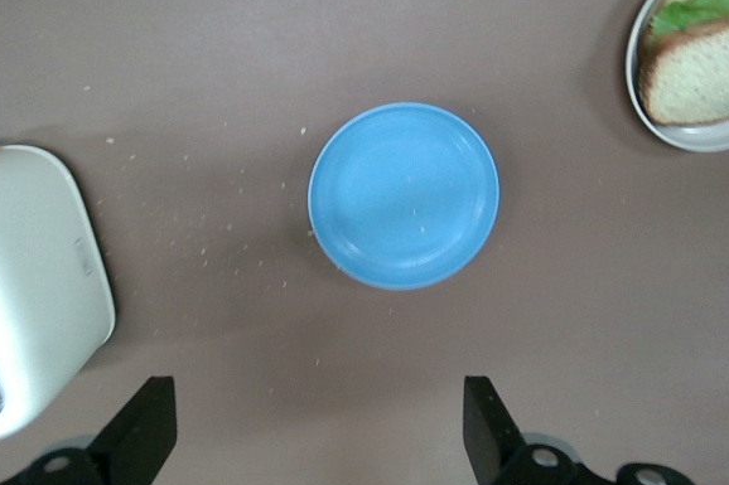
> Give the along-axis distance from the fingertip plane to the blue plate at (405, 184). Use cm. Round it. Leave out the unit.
36
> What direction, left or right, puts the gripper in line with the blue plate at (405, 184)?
right
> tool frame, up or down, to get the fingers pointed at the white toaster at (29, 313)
down
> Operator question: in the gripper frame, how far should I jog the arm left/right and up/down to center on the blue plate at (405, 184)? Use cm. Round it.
right by 7, up by 5
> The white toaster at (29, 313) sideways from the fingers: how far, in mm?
left by 252
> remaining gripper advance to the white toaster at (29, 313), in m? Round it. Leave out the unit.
0.22
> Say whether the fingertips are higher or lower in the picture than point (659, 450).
higher
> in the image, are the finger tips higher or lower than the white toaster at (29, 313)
lower
